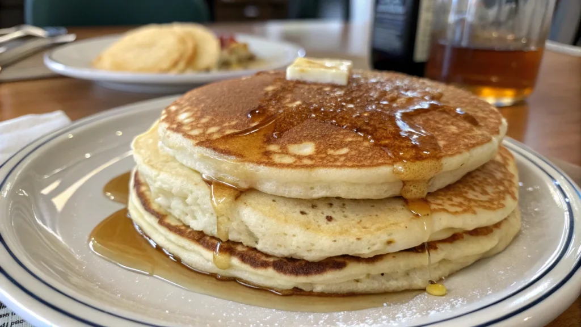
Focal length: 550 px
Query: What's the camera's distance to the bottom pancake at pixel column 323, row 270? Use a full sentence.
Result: The range from the camera to the bottom pancake at pixel column 323, row 270 is 19.6 centimetres.
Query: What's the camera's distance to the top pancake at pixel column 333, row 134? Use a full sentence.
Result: The range from the camera to the top pancake at pixel column 333, row 134 is 21.3 centimetres.
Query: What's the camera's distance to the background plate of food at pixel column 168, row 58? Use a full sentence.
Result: The range from the camera to the background plate of food at pixel column 168, row 58 is 40.7 centimetres.
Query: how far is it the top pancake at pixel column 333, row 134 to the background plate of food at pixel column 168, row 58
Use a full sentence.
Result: The segment joining the top pancake at pixel column 333, row 134 and the background plate of food at pixel column 168, row 58 has a length of 23.2 centimetres.
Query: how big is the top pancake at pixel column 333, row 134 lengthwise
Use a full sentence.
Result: The overall length of the top pancake at pixel column 333, row 134 works out to 13.6 centimetres.
